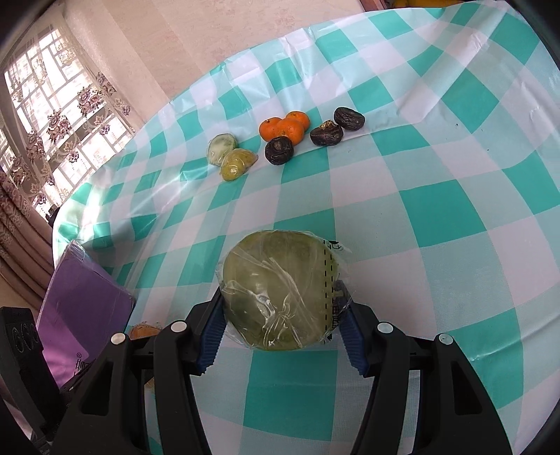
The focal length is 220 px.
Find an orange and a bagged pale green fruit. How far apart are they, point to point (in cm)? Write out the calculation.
Orange: pixel (298, 116), depth ≈ 28.6 cm
Bagged pale green fruit: pixel (279, 277), depth ≈ 9.4 cm
Gap across the image ≈ 19.4 cm
Depth gap = 28.6 − 9.4 = 19.2 cm
Distance = √(gap across the image² + depth gap²) = √(19.4² + 19.2²) = 27.3 cm
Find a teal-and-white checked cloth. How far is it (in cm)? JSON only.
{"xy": [442, 196], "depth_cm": 13.2}
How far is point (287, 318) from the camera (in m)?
0.091
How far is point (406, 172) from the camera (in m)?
0.164
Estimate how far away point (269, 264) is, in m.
0.097
